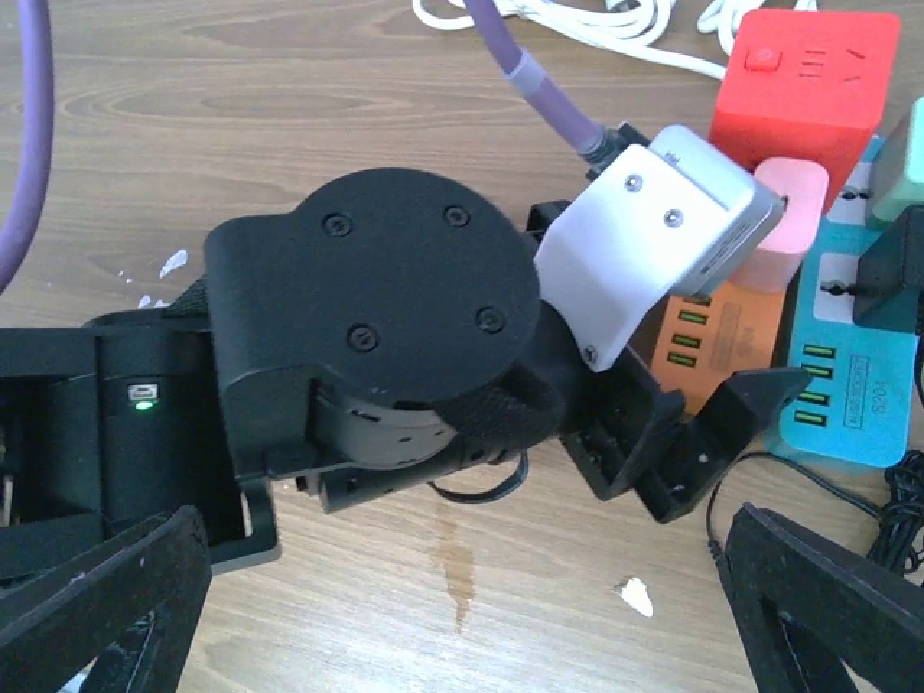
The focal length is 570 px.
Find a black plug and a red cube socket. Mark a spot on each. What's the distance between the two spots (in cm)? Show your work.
Black plug: pixel (890, 270), depth ≈ 21.8 cm
Red cube socket: pixel (803, 93), depth ≈ 22.1 cm
Gap across the image ≈ 7.8 cm
Depth gap = 22.1 − 21.8 = 0.3 cm
Straight-line distance = √(gap across the image² + depth gap²) = √(7.8² + 0.3²) = 7.8 cm
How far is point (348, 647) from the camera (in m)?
0.30
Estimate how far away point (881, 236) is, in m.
0.23
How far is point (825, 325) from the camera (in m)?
0.25
